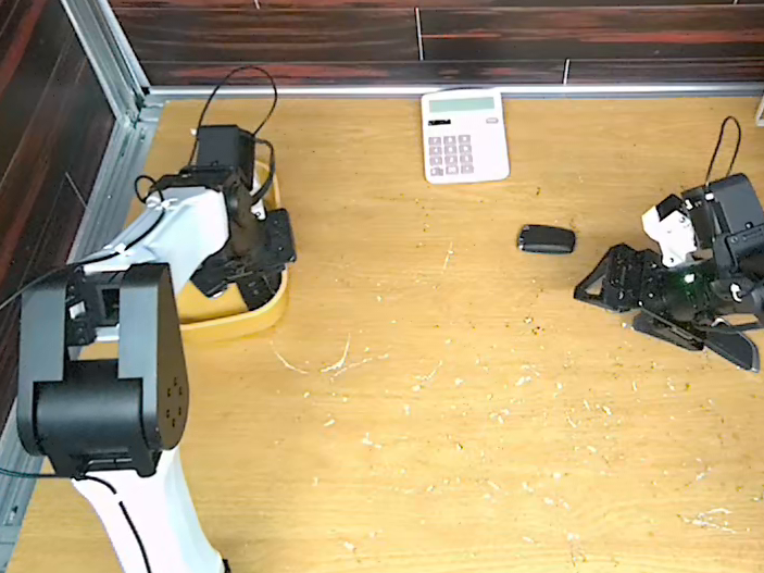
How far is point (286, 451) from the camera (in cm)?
89.5
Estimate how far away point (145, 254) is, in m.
0.570
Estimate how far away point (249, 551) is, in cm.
82.8
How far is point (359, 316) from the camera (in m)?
0.996
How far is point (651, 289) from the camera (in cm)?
79.4
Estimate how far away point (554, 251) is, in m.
1.053
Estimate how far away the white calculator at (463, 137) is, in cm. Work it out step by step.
Endpoints: (423, 137), (503, 137)
Physical size ≈ 11.7 cm
Size in the image = 503 - 423 = 80 px
Focal length ≈ 800 px
Distance = focal length * physical size / size in the image = 800 * 11.7 / 80 = 117.0 cm
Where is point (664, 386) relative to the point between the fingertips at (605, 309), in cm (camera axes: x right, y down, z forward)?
7.6, 9.7, 4.2
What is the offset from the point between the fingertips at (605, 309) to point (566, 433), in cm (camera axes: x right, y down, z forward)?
-4.2, 14.2, 1.0
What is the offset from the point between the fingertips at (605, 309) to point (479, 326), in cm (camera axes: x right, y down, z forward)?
-14.0, 3.9, 10.1
